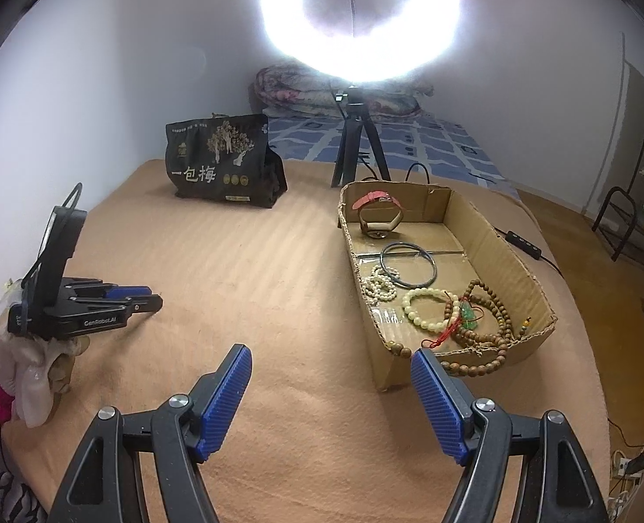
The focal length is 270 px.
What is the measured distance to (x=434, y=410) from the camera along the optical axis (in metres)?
0.081

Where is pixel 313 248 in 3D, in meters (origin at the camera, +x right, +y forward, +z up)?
(-0.010, 0.341, 0.017)

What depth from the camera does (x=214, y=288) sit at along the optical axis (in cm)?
28.7

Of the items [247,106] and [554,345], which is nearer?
[554,345]

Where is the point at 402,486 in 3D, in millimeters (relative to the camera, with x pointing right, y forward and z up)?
(57, 136, -161)

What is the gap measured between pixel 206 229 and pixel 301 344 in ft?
0.811

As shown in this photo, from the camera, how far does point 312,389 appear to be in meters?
0.201

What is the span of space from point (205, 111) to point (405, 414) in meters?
1.044

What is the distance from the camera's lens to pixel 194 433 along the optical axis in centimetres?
6.3

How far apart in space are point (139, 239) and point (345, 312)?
0.350 metres

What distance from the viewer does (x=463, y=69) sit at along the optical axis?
1.060 metres

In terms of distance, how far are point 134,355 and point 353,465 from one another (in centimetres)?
23.1

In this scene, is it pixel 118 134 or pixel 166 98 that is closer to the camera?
pixel 118 134

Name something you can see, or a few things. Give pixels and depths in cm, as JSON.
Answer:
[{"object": "cardboard tray", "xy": [497, 239], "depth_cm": 26.2}]

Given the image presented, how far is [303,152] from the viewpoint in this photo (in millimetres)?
662

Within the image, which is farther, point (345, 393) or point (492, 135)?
point (492, 135)

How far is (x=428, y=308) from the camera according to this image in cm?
25.5

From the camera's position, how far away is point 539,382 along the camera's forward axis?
0.601 feet
